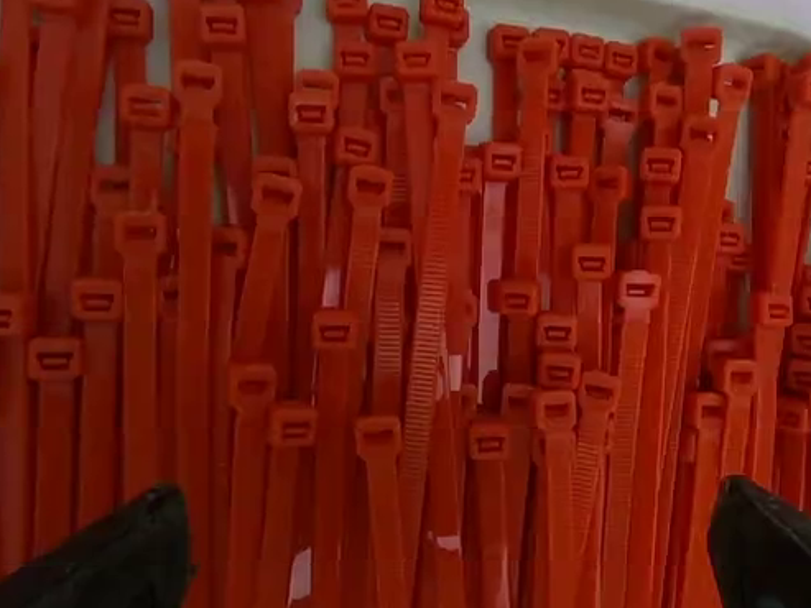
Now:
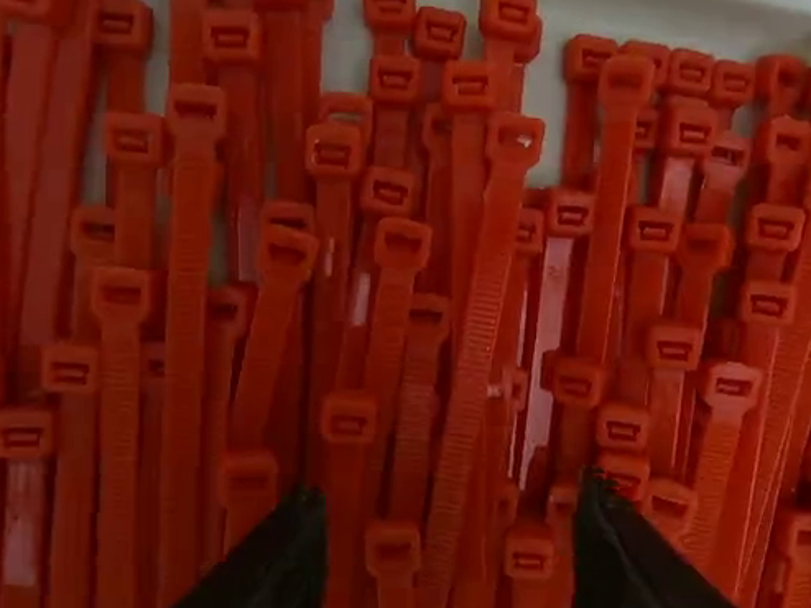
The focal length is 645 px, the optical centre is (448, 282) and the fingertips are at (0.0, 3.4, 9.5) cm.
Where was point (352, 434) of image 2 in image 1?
[338, 341]
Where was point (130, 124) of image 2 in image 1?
[144, 93]
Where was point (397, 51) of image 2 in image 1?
[354, 38]
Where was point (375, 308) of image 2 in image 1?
[351, 238]
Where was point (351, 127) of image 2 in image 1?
[325, 91]
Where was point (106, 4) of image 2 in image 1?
[116, 1]
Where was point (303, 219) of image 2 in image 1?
[287, 169]
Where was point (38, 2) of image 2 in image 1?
out of view
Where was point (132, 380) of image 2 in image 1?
[151, 306]
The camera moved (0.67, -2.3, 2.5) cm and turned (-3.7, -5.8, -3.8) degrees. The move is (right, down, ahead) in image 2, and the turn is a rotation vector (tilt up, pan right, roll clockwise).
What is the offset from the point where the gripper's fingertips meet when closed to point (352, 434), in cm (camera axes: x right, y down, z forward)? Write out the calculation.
In image 1: (338, 341)
Lens distortion: small
Corrected for the turn = (338, 341) rotated by (3.7, 5.8, 3.8) degrees = (402, 294)
Parallax in y = 294 − 434 = -140 px
Pixels from centre = 294 − 282 = 12 px
Depth = (focal length × move down − pixels from centre × move ahead) / parallax = (645 × (-2.3) − 12 × 2.5) / (-140) = (-1483.5 − 30) / (-140) = -1513.5 / (-140) = 10.8 cm
Right of the camera = (x − centre x) × depth / focal length = (352 − 448) × 10.8 / 645 = -1.6 cm
Down from the camera = (y − centre y) × depth / focal length = (434 − 282) × 10.8 / 645 = 2.5 cm
Offset = (right, down, depth) − fingertips = (-1.6, 2.5, 10.8) − (0.0, 3.4, 9.5) = (-1.6, -0.9, 1.3) cm
Between the fingers? no
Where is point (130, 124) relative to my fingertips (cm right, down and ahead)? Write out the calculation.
In image 1: (144, 93)
Lens distortion: small
Corrected for the turn = (144, 93) rotated by (3.7, 5.8, 3.8) degrees = (229, 38)
Parallax in x = 229 − 130 = 99 px
Pixels from centre = 229 − 448 = -219 px
Depth = (focal length × move right − pixels from centre × move ahead) / parallax = (645 × 0.67 − (-219) × 2.5) / 99 = (432.15 − (-547.5)) / 99 = 979.65 / 99 = 9.9 cm
Right of the camera = (x − centre x) × depth / focal length = (130 − 448) × 9.9 / 645 = -4.9 cm
Down from the camera = (y − centre y) × depth / focal length = (124 − 282) × 9.9 / 645 = -2.4 cm
Offset = (right, down, depth) − fingertips = (-4.9, -2.4, 9.9) − (0.0, 3.4, 9.5) = (-4.9, -5.8, 0.4) cm
Between the fingers? no
